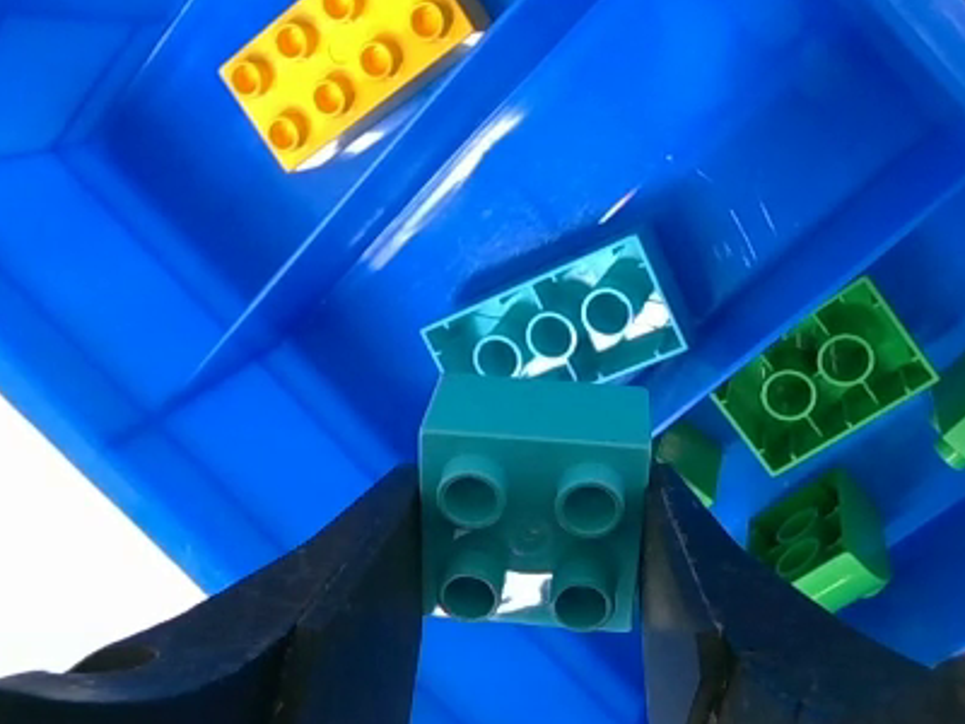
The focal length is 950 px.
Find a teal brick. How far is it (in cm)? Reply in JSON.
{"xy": [534, 466], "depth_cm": 13.3}
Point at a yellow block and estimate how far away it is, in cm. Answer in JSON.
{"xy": [379, 22], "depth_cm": 22.9}
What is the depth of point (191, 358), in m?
0.253
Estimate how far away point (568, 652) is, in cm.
29.0
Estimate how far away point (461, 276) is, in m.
0.266
